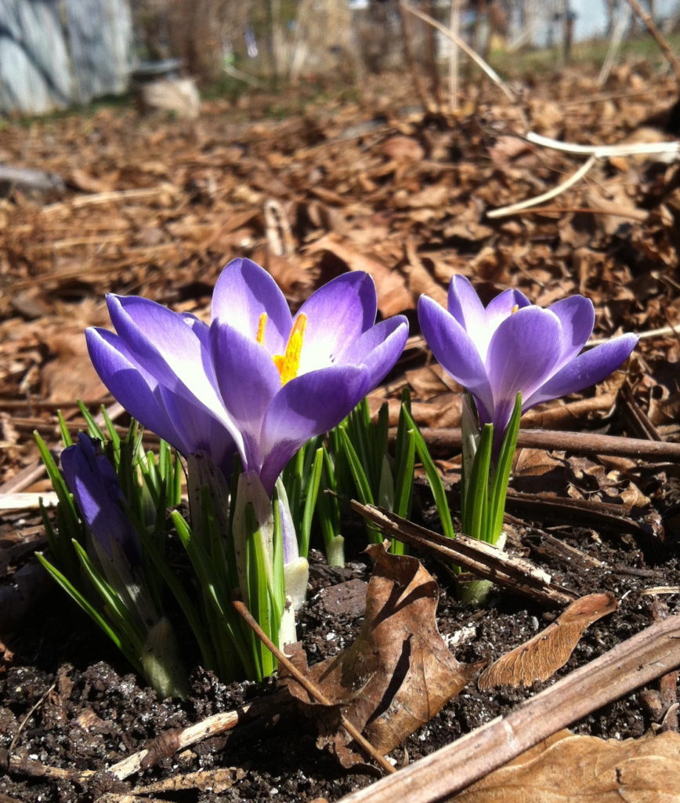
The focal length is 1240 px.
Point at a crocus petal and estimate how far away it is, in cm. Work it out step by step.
Pixel: (244, 383)
Edge pixels: (233, 328), (260, 463)
Apparent size = sqrt((260 - 233)^2 + (463 - 328)^2) = 138 px
True size: about 3.2 cm
Depth = focal length * true size / apparent size = 1240 * 3.2 / 138 = 28.8 cm
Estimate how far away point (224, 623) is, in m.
0.327
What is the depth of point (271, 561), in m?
0.323
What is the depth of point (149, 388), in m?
0.310
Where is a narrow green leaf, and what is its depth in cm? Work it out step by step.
Pixel: (504, 472)
Edge pixels: (490, 541), (518, 394)
Apparent size = sqrt((518 - 490)^2 + (541 - 394)^2) = 150 px
True size: about 4.2 cm
Depth = focal length * true size / apparent size = 1240 * 4.2 / 150 = 34.7 cm
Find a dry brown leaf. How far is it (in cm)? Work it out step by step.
Pixel: (385, 664)
Edge pixels: (343, 765), (425, 571)
Apparent size = sqrt((425 - 343)^2 + (765 - 571)^2) = 211 px
True size: about 5.5 cm
Depth = focal length * true size / apparent size = 1240 * 5.5 / 211 = 32.3 cm
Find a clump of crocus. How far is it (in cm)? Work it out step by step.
Pixel: (250, 397)
Edge pixels: (250, 263), (257, 674)
Apparent size = sqrt((257 - 250)^2 + (674 - 263)^2) = 411 px
True size: about 10.3 cm
Depth = focal length * true size / apparent size = 1240 * 10.3 / 411 = 31.1 cm
